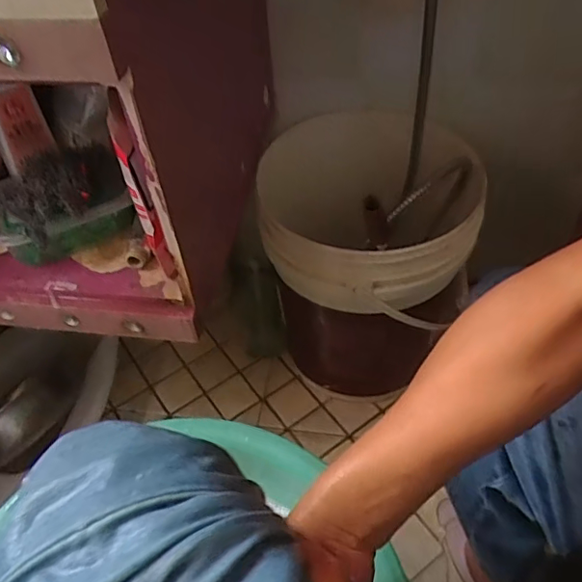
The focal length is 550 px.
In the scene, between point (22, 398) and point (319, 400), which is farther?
point (319, 400)

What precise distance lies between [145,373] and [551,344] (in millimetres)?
812

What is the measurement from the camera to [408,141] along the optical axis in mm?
889

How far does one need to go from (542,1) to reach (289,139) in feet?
1.29

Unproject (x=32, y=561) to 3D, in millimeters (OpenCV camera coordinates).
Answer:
(-100, 105, 214)

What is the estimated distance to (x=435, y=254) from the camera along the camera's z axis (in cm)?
65.7

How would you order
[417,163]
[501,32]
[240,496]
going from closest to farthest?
[240,496]
[501,32]
[417,163]

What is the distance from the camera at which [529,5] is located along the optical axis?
0.76 metres

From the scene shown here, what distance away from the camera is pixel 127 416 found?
0.94 meters

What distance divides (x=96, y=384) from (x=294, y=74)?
614 mm

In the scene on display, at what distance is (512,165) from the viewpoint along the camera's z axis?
3.533ft

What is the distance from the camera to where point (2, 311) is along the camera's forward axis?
586 millimetres

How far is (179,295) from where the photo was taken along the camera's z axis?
0.55 meters

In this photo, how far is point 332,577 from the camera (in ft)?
0.76

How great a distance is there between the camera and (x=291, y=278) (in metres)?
0.73

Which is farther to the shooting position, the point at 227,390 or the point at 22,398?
the point at 227,390

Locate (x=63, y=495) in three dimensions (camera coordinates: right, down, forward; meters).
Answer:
(-0.097, 0.087, 0.237)

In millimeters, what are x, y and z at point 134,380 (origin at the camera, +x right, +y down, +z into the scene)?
(-277, 158, 981)

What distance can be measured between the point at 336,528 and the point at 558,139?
0.94 metres

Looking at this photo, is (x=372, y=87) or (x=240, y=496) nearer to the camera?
(x=240, y=496)

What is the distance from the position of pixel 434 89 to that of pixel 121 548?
833mm

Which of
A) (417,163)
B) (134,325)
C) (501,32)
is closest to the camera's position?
(134,325)
